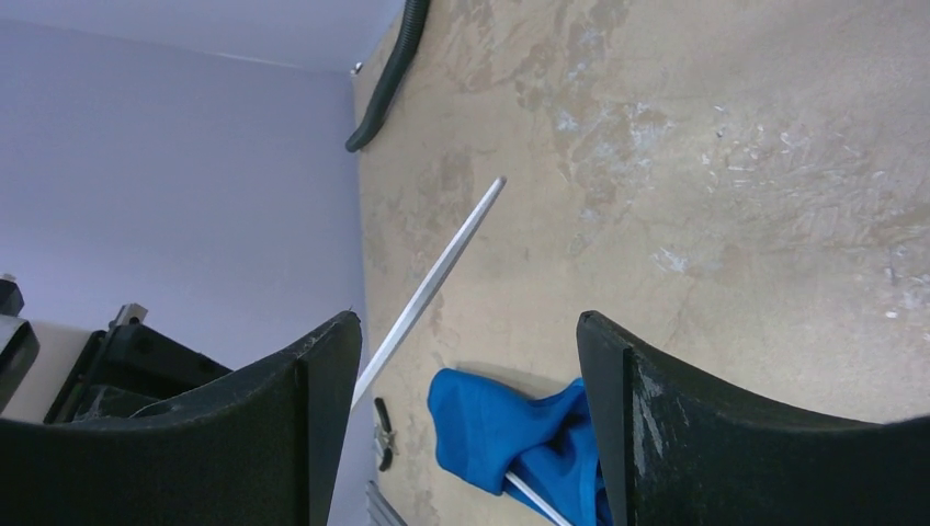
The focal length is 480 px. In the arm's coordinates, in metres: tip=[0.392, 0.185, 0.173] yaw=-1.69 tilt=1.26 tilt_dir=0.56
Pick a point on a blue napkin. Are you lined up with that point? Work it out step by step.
Blue napkin: pixel (505, 432)
Going straight down, the gripper lands at: (772, 293)
Gap right in the image ≈ -0.168 m
Gap up in the image ≈ -0.119 m
Image right, in the arm's axes = (cos(yaw), sin(yaw)) = (cos(-1.69), sin(-1.69)) = (-0.119, -0.993)
Image up, in the arm's axes = (-sin(yaw), cos(yaw)) = (0.993, -0.119)
Move = gap right · image right + gap up · image up = -0.168 · (-0.119, -0.993) + (-0.119) · (0.993, -0.119) = (-0.098, 0.181) m
Goal = tip + move = (0.392, 0.185) + (-0.098, 0.181) = (0.294, 0.366) m
Distance to move = √((-0.098)² + 0.181²) = 0.206 m
Lined up (within 0.02 m)? 0.206 ≥ 0.02, so no
